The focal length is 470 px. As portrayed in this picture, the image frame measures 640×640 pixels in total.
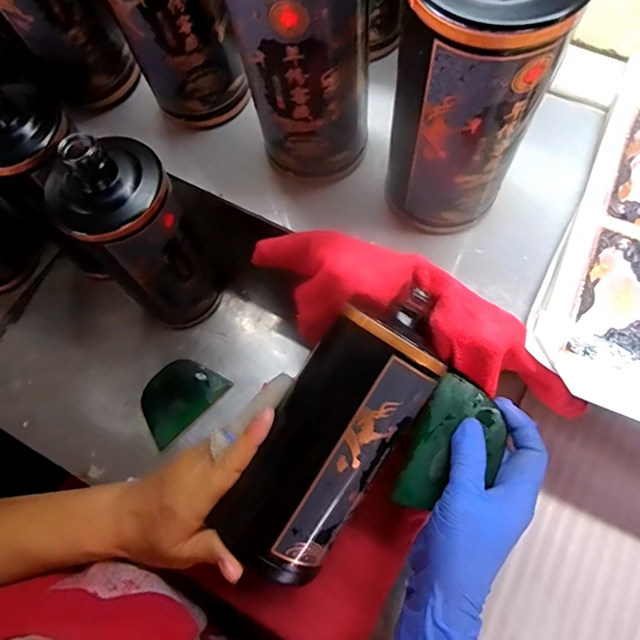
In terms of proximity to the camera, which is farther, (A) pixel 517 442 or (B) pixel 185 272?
(B) pixel 185 272

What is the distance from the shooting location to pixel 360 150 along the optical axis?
13.76 inches

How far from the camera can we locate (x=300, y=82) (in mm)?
269

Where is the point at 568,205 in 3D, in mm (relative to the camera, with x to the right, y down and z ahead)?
(188, -87, 355)

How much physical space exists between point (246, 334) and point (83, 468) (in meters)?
0.187

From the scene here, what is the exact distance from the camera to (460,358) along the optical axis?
308 mm

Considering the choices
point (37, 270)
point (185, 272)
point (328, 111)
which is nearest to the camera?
point (328, 111)

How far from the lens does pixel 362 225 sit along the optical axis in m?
0.357

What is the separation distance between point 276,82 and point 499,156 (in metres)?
0.135

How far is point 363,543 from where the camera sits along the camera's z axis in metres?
0.335

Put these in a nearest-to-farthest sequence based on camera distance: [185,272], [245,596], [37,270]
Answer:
1. [245,596]
2. [185,272]
3. [37,270]

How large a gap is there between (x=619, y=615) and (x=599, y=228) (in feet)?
0.973

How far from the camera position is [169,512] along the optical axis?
11.87 inches

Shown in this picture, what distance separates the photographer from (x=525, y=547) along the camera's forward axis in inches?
15.14

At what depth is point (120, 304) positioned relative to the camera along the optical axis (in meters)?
0.473

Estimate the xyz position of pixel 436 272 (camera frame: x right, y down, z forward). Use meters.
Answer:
(0.078, -0.031, 0.311)

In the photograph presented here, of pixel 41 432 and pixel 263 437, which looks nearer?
pixel 263 437

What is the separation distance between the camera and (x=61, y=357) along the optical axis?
1.501 feet

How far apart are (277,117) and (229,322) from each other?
21.0 centimetres

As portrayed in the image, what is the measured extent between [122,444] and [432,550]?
0.282 meters

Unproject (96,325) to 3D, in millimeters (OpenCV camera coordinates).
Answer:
(-223, 5, 468)

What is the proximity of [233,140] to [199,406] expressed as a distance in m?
0.230

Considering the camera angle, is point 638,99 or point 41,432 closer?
point 638,99
